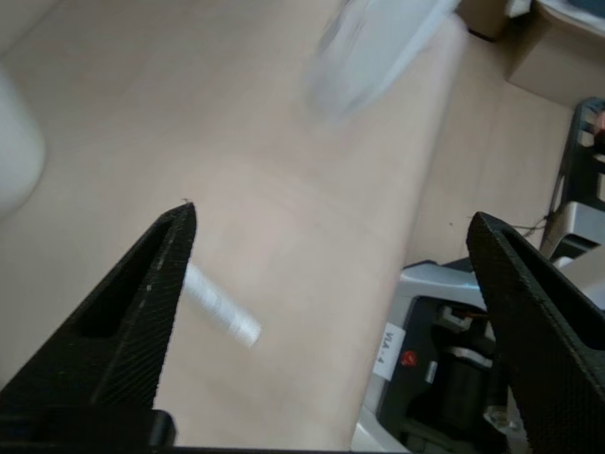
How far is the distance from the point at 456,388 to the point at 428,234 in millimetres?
511

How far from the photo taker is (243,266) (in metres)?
0.279

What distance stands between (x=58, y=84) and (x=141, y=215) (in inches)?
5.53

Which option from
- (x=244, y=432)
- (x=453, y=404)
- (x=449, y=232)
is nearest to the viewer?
(x=244, y=432)

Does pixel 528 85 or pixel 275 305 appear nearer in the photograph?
pixel 275 305

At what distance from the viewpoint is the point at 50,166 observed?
0.294 m

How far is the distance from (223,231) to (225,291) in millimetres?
44

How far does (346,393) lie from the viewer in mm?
256

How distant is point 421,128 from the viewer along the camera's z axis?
0.363 metres

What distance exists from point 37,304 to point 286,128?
0.219 metres

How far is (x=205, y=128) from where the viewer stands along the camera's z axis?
1.085 ft

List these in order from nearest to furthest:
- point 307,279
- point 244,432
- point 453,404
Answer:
point 244,432 < point 307,279 < point 453,404

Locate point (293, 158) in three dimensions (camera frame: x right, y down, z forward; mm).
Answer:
(-7, -55, 330)

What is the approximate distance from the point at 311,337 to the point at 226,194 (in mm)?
121

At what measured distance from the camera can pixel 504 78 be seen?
153.2cm

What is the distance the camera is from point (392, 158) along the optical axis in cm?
34.5

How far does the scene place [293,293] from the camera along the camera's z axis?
0.275 meters

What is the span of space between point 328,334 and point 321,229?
77mm

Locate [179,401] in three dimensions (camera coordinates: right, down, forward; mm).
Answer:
(-71, 101, 233)

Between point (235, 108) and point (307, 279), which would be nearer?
point (307, 279)

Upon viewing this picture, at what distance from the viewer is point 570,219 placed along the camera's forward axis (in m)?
0.516

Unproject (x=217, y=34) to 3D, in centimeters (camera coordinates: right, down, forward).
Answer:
(-7.8, -17.8, 37.8)

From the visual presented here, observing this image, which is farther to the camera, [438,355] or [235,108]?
[438,355]
